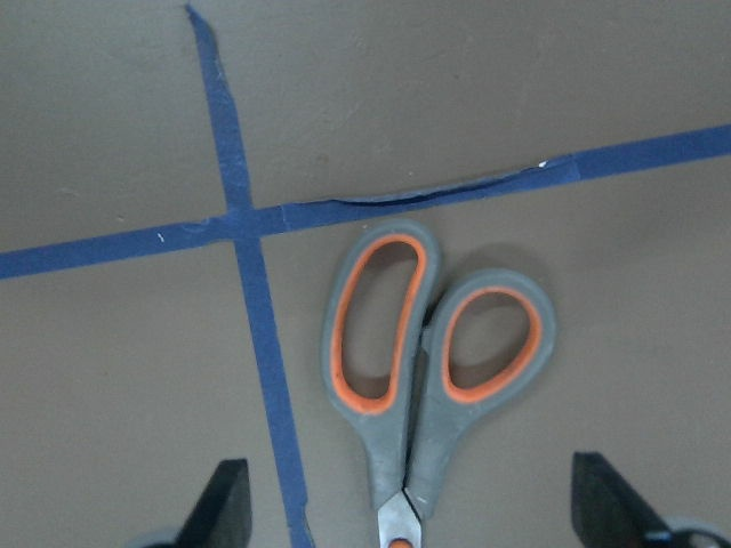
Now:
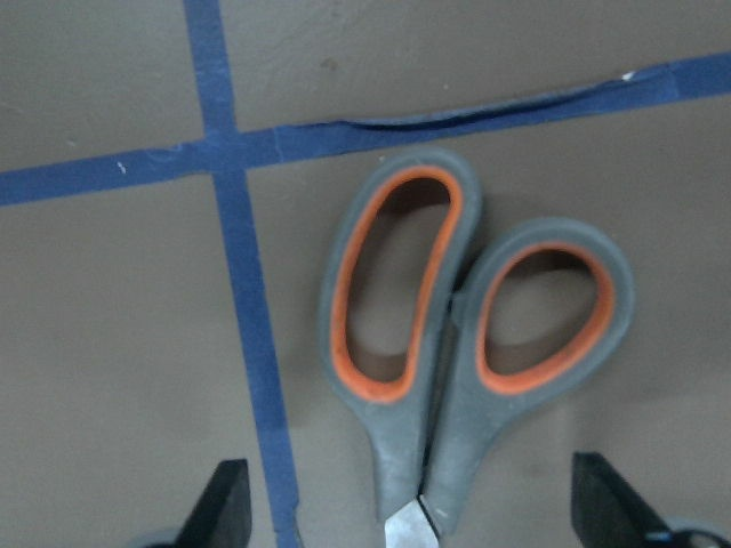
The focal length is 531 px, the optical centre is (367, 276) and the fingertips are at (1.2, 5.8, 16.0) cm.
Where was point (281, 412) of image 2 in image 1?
[292, 427]
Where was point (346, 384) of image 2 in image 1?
[343, 401]
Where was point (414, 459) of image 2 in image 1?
[399, 458]
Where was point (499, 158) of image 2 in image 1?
[452, 225]
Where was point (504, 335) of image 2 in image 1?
[463, 357]
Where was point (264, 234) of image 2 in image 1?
[275, 286]
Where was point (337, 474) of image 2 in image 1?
[338, 475]
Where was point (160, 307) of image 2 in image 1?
[192, 346]
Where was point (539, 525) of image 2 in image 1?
[499, 506]
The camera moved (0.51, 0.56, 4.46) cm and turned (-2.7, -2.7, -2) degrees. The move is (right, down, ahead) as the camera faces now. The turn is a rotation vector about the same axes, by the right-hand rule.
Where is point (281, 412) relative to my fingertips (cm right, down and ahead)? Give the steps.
In image 1: (292, 427)
Lens distortion: small
Without the rotation = (292, 427) rotated by (2.7, 2.7, 2) degrees = (313, 397)
Parallax in x = 313 - 281 = 32 px
Pixels from centre = 313 - 367 = -54 px
Depth = (focal length × move right - pixels from centre × move ahead) / parallax = (531 × 0.51 - (-54) × 4.46) / 32 = (270.81 - (-240.84)) / 32 = 511.65 / 32 = 16.0 cm
Right of the camera = (x - centre x) × depth / focal length = (281 - 367) × 16.0 / 531 = -2.6 cm
Down from the camera = (y - centre y) × depth / focal length = (412 - 276) × 16.0 / 531 = 4.1 cm
Offset = (right, down, depth) - fingertips = (-2.6, 4.1, 16.0) - (1.2, 5.8, 16.0) = (-3.8, -1.7, 0.0) cm
Is that point where the fingertips would close? maybe
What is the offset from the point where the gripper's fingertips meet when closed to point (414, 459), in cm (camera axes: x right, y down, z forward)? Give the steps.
In image 1: (399, 458)
Lens distortion: small
Without the rotation = (399, 458) rotated by (2.7, 2.7, 2) degrees = (418, 432)
Parallax in y = 432 - 459 = -27 px
Pixels from centre = 432 - 276 = 156 px
Depth = (focal length × move down - pixels from centre × move ahead) / parallax = (531 × 0.56 - 156 × 4.46) / (-27) = (297.36 - 695.76) / (-27) = -398.4 / (-27) = 14.8 cm
Right of the camera = (x - centre x) × depth / focal length = (414 - 367) × 14.8 / 531 = 1.3 cm
Down from the camera = (y - centre y) × depth / focal length = (459 - 276) × 14.8 / 531 = 5.1 cm
Offset = (right, down, depth) - fingertips = (1.3, 5.1, 14.8) - (1.2, 5.8, 16.0) = (0.1, -0.7, -1.2) cm
Is that point where the fingertips would close? yes
